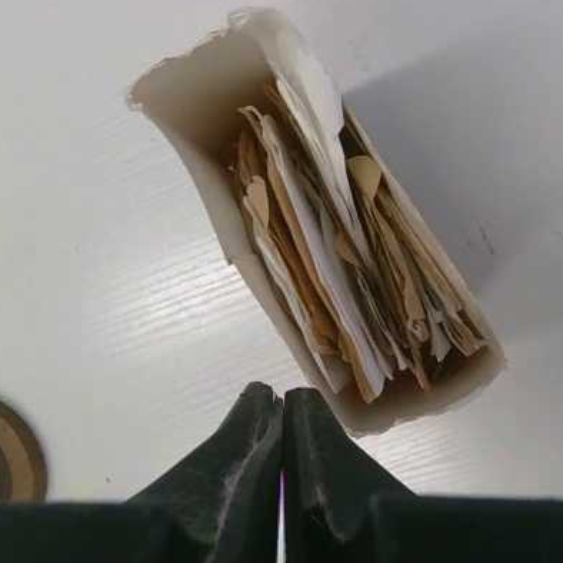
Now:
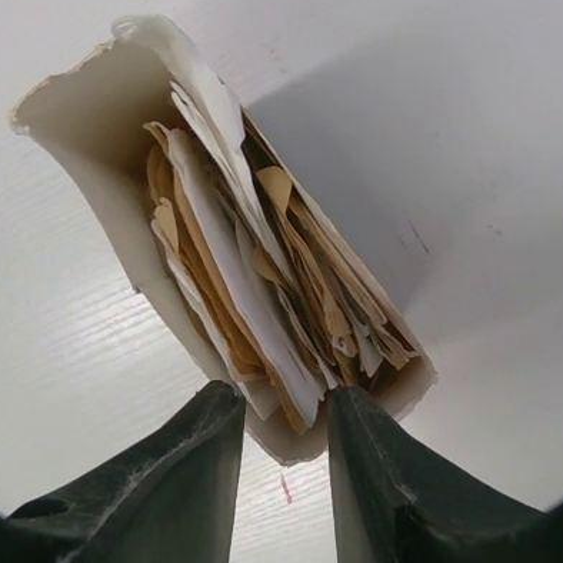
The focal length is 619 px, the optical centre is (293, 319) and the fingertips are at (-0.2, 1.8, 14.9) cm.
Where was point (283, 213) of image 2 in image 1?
[370, 200]
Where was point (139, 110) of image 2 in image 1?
[237, 95]
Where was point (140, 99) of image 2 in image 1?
[240, 84]
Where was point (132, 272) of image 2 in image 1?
[225, 243]
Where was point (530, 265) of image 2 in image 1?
out of view
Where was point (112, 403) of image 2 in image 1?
[175, 375]
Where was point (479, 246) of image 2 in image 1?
[546, 250]
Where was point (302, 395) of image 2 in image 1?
[373, 372]
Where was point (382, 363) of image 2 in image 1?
[451, 349]
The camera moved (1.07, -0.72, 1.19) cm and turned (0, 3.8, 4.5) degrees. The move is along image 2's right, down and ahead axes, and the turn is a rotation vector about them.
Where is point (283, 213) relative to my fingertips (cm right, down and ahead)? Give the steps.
Match in image 1: (370, 200)
Lens distortion: small
Without the rotation = (370, 200) rotated by (0, -3.8, -4.5) degrees = (319, 197)
Shift in x = 319 - 283 = 36 px
Pixels from centre = 319 - 293 = 26 px
Depth = (focal length × move right - pixels from centre × move ahead) / shift = (619 × 1.07 - 26 × 1.19) / 36 = (662.33 - 30.94) / 36 = 631.39 / 36 = 17.5 cm
Right of the camera = (x - centre x) × depth / focal length = (283 - 293) × 17.5 / 619 = -0.3 cm
Down from the camera = (y - centre y) × depth / focal length = (213 - 319) × 17.5 / 619 = -3.0 cm
From the fingertips = (right, down, depth) - fingertips = (-0.3, -3.0, 17.5) - (-0.2, 1.8, 14.9) = (-0.1, -4.8, 2.6) cm
Would closing now pinch that exact spot? no
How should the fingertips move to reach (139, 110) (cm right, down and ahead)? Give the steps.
Match in image 1: (237, 95)
Lens distortion: small
Without the rotation = (237, 95) rotated by (0, -3.8, -4.5) degrees = (178, 100)
Shift in x = 178 - 139 = 39 px
Pixels from centre = 178 - 293 = -115 px
Depth = (focal length × move right - pixels from centre × move ahead) / shift = (619 × 1.07 - (-115) × 1.19) / 39 = (662.33 - (-136.85)) / 39 = 799.18 / 39 = 20.5 cm
Right of the camera = (x - centre x) × depth / focal length = (139 - 293) × 20.5 / 619 = -5.1 cm
Down from the camera = (y - centre y) × depth / focal length = (110 - 319) × 20.5 / 619 = -6.9 cm
From the fingertips = (right, down, depth) - fingertips = (-5.1, -6.9, 20.5) - (-0.2, 1.8, 14.9) = (-4.9, -8.7, 5.6) cm
Would closing now pinch that exact spot? no
